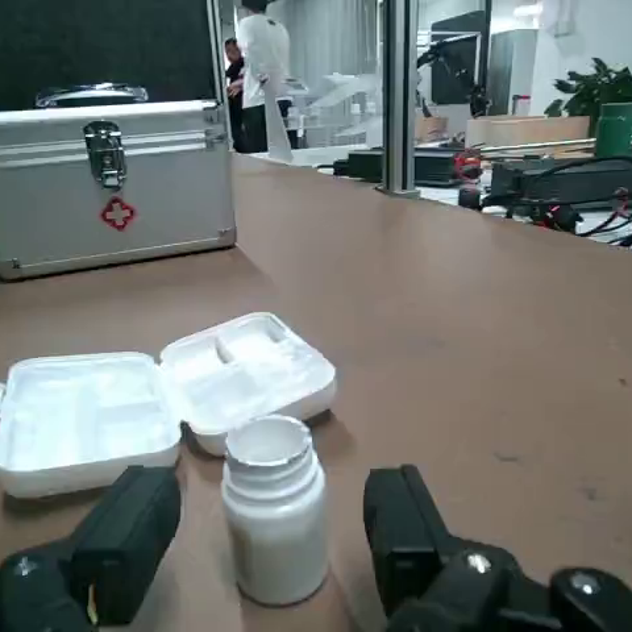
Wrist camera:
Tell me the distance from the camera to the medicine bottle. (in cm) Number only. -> 14.9
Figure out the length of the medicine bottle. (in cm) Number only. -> 6.0
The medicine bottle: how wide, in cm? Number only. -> 3.0
